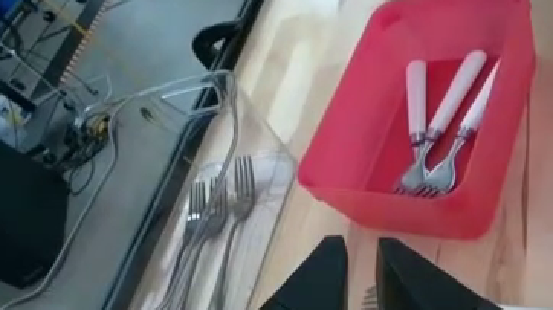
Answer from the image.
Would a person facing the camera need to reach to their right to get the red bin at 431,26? No.
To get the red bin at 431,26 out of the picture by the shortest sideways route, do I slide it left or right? Right.
